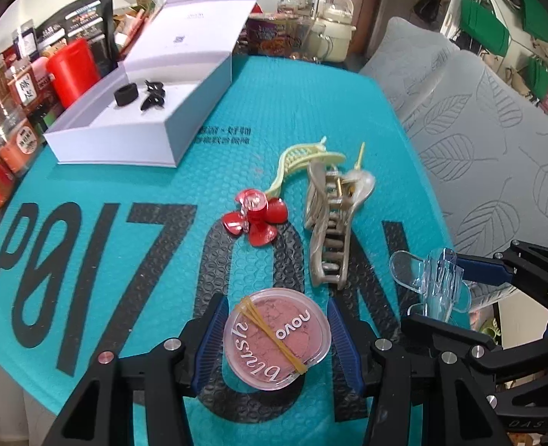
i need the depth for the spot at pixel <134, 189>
210 mm.
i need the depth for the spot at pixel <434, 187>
333 mm.
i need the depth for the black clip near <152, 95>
285 mm.
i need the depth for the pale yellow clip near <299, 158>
222 mm.
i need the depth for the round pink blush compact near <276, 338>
101 mm.
